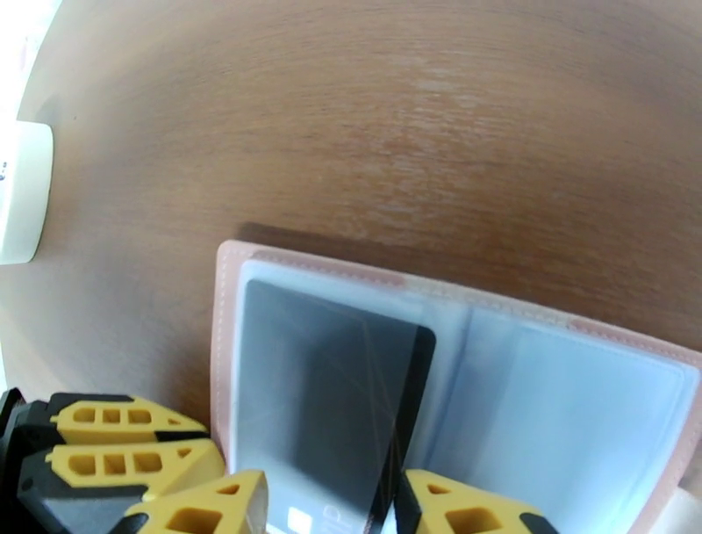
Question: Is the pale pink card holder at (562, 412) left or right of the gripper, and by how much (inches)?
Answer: right by 2.1 inches

